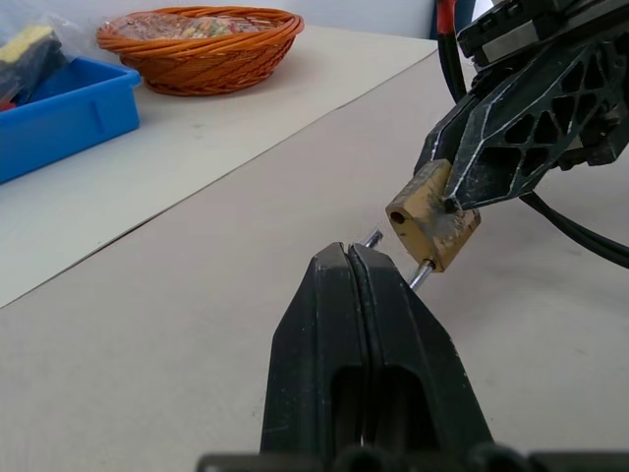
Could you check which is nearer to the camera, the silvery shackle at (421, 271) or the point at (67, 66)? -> silvery shackle at (421, 271)
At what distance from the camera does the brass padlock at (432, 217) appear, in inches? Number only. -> 4.3
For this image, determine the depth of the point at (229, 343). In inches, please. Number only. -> 8.4
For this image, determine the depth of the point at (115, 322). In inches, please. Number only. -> 9.0
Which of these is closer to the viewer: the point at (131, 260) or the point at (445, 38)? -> point at (445, 38)
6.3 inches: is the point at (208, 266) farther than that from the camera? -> Yes
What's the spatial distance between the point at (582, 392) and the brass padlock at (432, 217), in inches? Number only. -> 5.4
